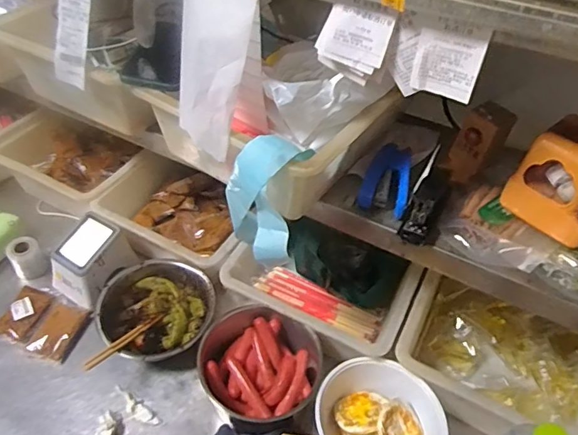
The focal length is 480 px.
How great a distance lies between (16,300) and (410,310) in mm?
649

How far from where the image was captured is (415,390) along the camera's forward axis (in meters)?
0.724

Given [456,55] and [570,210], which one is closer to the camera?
[456,55]

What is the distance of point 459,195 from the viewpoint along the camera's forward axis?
0.614 m

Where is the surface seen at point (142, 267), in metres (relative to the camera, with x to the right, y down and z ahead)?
(-0.253, 0.086, 0.816)

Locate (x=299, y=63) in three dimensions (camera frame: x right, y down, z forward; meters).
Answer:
(0.012, -0.178, 0.548)

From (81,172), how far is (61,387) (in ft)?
1.540

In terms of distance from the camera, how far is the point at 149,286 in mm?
815

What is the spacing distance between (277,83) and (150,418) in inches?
20.25

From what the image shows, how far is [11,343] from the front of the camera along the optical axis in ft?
2.467

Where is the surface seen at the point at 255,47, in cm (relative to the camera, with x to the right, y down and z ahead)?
(-3.5, -17.8, 49.1)

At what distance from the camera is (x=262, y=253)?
0.540 m

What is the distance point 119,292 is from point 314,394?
0.371 m

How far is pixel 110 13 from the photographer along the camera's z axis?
77.2cm

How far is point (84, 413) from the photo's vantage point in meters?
0.705

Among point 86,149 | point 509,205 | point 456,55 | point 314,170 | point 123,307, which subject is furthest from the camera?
point 86,149

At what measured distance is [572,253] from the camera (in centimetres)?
54.2

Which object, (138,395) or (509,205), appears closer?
(509,205)

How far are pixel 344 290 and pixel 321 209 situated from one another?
24.2 centimetres

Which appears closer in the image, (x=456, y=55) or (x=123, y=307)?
(x=456, y=55)

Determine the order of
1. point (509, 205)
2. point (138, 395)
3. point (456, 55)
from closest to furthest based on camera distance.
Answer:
point (456, 55) → point (509, 205) → point (138, 395)

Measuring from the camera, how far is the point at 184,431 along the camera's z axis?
0.686 m

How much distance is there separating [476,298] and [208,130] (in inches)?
22.95
